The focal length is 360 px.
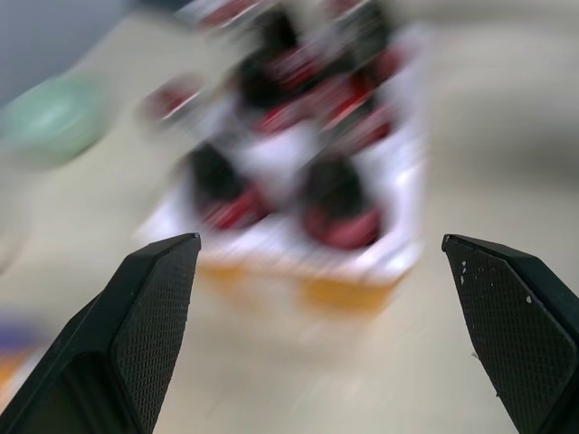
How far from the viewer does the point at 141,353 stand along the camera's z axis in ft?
0.213

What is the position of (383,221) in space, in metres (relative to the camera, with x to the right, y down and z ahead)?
(0.053, 0.000, 0.201)

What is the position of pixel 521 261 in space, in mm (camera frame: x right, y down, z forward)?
(49, 9, 74)

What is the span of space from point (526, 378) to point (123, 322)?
75mm

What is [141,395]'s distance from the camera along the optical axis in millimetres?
65

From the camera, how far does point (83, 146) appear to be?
44.8 centimetres

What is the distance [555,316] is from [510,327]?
0.013m

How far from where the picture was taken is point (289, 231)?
0.215 meters

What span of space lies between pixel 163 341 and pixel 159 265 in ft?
0.053

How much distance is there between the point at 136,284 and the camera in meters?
0.067

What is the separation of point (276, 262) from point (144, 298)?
0.160m

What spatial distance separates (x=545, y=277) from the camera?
7.0cm

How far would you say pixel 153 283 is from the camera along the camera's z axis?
7.1cm

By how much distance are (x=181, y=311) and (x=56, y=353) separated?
0.033 meters

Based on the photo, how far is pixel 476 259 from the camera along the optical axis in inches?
3.40

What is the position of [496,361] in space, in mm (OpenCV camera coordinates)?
(46, 31, 78)

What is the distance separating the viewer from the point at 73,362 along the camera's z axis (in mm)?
54
